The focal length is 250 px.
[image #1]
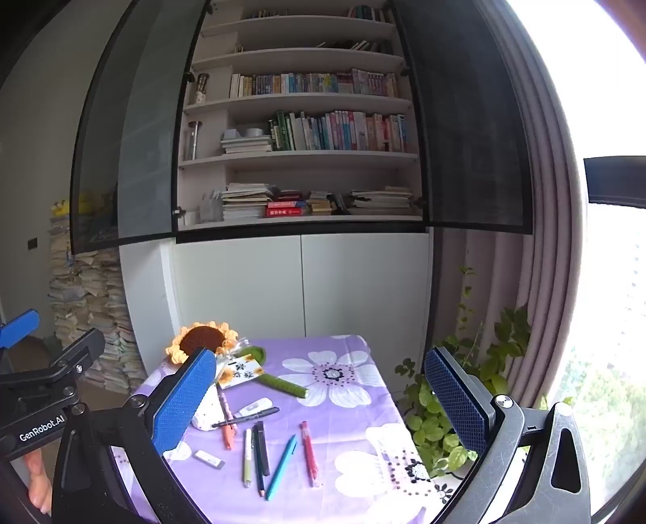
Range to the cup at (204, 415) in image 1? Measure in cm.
34.8 centimetres
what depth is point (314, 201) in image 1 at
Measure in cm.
97.9 centimetres
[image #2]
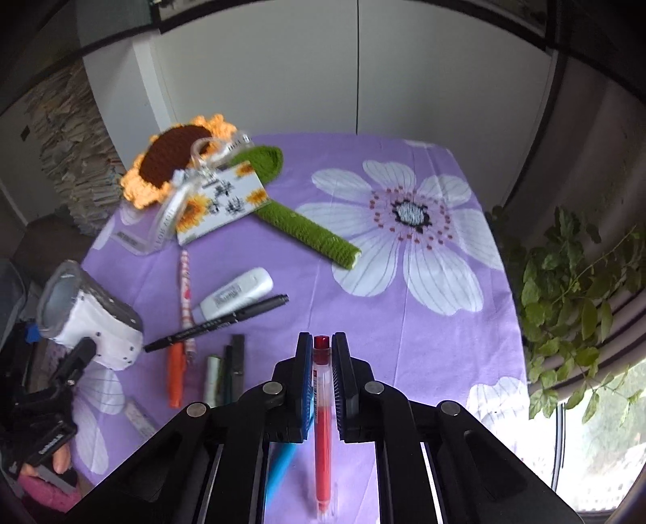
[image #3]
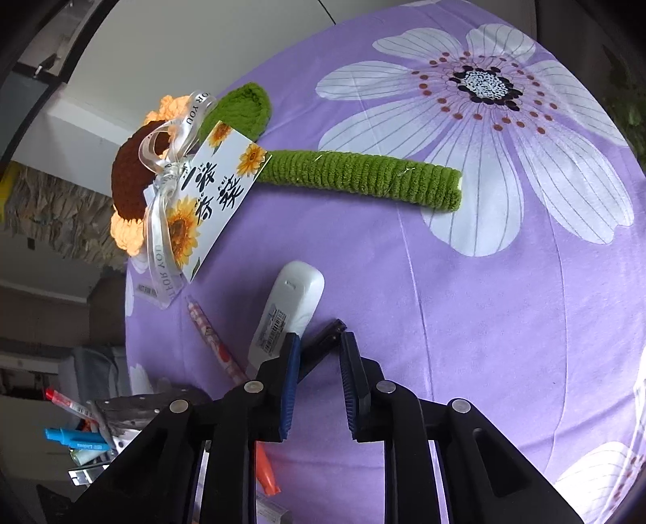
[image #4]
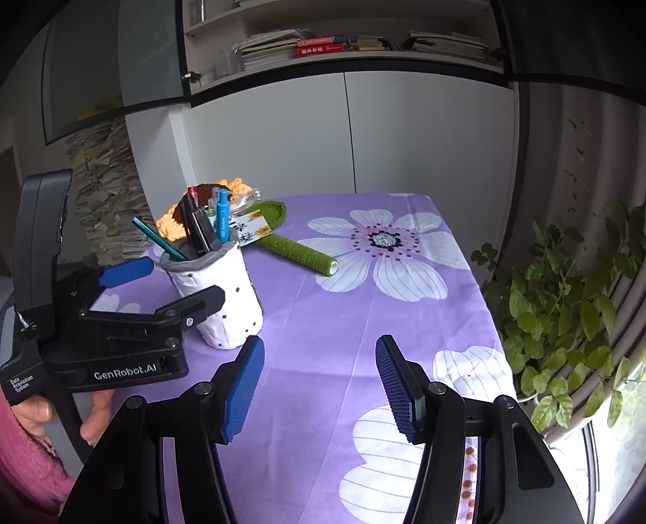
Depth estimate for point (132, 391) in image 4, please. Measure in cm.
17.4 centimetres
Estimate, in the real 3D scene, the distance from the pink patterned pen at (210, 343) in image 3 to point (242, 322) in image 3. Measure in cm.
3.2 centimetres
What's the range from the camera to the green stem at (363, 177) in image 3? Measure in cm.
11.6 centimetres
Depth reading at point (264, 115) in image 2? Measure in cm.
54.3 centimetres
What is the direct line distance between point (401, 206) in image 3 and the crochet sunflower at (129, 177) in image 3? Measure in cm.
26.6 centimetres
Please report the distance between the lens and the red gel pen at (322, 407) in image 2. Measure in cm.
12.2 centimetres
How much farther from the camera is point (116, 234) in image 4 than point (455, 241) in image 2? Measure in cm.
76.5 centimetres
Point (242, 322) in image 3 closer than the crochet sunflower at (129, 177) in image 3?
Yes
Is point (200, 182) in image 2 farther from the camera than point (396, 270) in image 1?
No
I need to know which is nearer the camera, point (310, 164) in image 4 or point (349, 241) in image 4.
Point (349, 241) in image 4
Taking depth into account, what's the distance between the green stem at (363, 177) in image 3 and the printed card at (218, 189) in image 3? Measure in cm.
10.3 centimetres
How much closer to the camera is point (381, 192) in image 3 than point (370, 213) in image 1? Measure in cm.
90.6 centimetres
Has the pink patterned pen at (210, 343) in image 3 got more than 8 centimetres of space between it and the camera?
Yes
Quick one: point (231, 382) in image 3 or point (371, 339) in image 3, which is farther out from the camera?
Point (231, 382) in image 3
